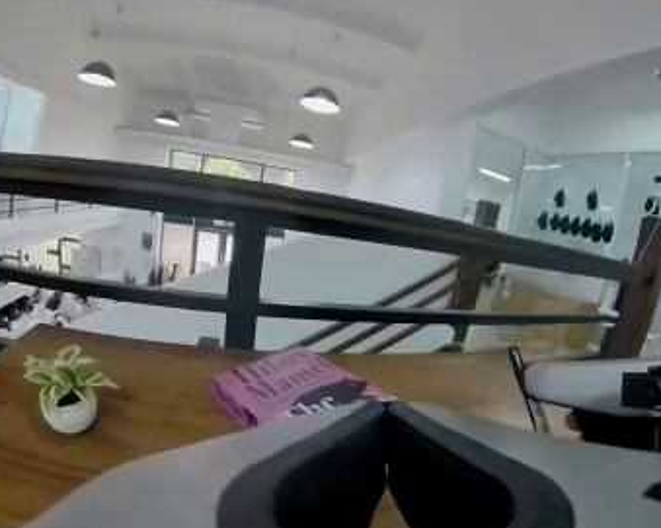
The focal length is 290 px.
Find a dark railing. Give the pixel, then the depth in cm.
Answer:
(246,195), 50.5 cm

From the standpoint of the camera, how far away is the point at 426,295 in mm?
2338

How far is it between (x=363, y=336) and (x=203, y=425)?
76.74 inches

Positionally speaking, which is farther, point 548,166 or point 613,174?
point 548,166

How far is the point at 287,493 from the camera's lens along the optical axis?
2.30 inches

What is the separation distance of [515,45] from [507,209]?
7.480 feet

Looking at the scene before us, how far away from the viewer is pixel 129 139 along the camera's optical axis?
5210 millimetres

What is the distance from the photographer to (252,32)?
3.63m

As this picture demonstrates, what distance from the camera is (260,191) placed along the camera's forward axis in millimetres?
510

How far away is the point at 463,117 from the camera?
277.4 cm

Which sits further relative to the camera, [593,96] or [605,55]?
[593,96]

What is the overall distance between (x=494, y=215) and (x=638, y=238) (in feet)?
4.29

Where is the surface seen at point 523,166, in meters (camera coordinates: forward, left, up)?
(3.369, -2.629, 1.365)

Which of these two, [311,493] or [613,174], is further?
[613,174]

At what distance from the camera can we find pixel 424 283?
7.472 feet

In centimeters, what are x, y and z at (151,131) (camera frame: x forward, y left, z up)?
(522.1, 363.3, 256.6)

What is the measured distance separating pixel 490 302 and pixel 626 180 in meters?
2.29

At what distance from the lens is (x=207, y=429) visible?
318 millimetres
